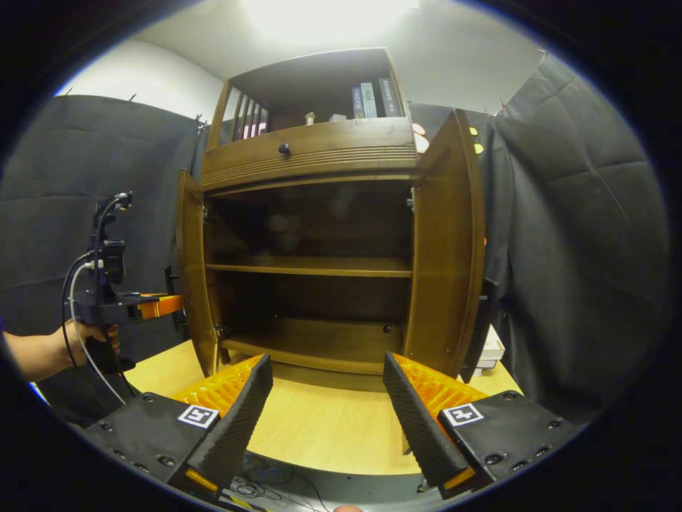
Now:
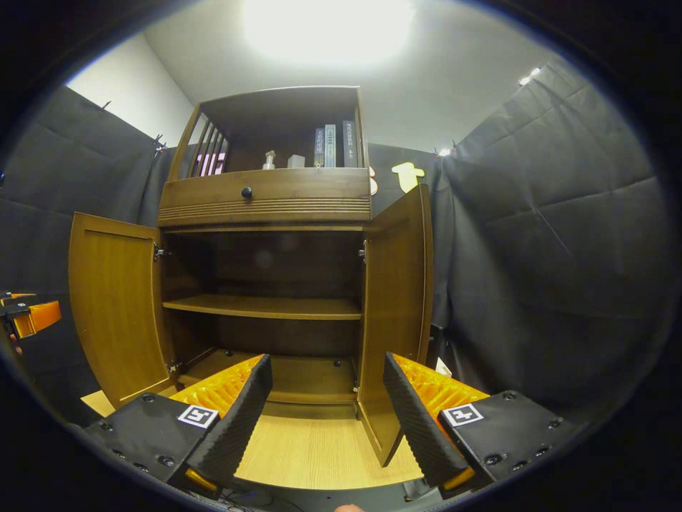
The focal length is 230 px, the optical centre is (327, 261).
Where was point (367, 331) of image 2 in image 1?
[415, 292]
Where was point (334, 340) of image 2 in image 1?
[386, 301]
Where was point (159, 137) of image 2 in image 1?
[198, 117]
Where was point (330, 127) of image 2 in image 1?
[366, 85]
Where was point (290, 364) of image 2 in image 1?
[339, 328]
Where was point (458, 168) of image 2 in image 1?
[511, 127]
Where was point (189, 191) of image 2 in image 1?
[228, 155]
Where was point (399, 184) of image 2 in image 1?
hidden
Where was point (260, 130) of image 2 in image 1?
[297, 96]
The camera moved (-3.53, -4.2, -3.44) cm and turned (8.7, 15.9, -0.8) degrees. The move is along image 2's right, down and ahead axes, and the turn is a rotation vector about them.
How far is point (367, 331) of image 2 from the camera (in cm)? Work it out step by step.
Same point in image 1: (415, 292)
Lens distortion: too large to triangulate
Depth ≈ 45.3 cm
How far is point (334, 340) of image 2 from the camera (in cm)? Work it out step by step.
Same point in image 1: (386, 301)
Lens distortion: too large to triangulate
Depth ≈ 89.4 cm
